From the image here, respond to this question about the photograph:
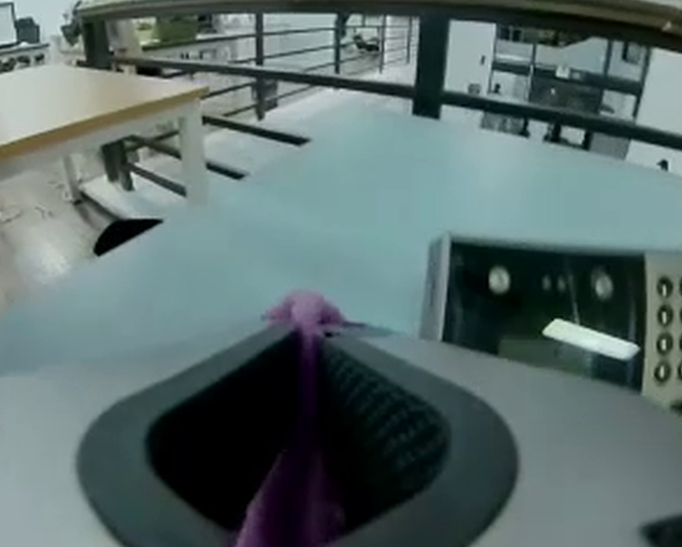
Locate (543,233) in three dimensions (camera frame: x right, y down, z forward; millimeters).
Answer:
(205, -29, 340)

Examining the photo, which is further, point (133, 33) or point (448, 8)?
point (133, 33)

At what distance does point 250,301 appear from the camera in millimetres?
262

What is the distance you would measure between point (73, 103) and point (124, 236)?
56.9cm

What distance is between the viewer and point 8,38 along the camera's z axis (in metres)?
1.980

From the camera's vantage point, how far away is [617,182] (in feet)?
1.435

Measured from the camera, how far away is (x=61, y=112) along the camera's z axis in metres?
0.578

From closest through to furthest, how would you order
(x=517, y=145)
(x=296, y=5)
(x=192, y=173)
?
1. (x=517, y=145)
2. (x=296, y=5)
3. (x=192, y=173)

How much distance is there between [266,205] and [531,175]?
35.5 cm

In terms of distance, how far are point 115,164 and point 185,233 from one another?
1.597 meters

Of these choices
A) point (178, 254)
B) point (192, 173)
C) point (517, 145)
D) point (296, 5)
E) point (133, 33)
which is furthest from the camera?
point (133, 33)

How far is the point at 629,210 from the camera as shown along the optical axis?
380 millimetres

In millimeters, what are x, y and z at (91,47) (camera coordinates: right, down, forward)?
(-1106, -909, 1086)

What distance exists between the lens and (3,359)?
18.4 cm

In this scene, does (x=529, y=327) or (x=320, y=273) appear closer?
(x=529, y=327)

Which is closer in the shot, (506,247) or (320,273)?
(506,247)

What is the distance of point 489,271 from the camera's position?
144 mm

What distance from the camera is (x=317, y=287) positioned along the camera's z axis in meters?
0.281

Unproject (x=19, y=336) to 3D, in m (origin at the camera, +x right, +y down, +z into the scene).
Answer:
(-0.216, 0.062, 0.199)

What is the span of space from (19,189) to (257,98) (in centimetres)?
179.1

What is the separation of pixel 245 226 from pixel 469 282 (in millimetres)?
239

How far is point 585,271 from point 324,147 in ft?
1.343

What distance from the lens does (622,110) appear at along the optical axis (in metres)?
5.336
